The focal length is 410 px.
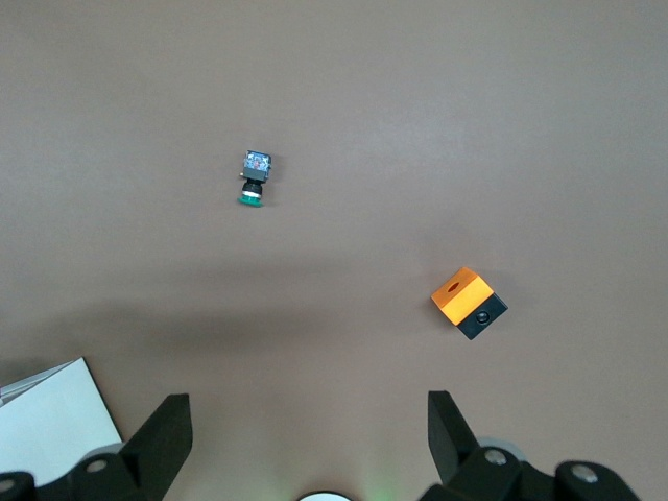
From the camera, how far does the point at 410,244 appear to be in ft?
2.067

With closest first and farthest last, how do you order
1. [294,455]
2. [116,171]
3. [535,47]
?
[535,47] < [116,171] < [294,455]

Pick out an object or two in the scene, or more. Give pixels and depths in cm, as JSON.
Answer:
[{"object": "green-capped button", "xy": [254, 177], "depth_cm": 59.8}]

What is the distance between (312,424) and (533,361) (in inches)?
14.97

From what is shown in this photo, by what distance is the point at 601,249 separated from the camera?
0.620m

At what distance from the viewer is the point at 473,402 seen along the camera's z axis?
2.187 feet

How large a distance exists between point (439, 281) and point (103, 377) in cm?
58.6

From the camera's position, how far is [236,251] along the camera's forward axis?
643mm

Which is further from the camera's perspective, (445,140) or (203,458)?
(203,458)

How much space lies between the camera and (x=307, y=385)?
673 millimetres

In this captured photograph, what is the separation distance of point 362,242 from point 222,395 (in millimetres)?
350

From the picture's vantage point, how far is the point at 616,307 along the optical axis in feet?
2.075

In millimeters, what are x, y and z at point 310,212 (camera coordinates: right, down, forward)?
(-40, -62, 629)

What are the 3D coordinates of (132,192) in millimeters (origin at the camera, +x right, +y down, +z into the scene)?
(-323, -94, 635)

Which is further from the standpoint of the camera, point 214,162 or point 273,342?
point 273,342

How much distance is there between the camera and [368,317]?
0.651 m

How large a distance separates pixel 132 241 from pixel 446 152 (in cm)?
51.3

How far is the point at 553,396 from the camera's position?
0.659 meters
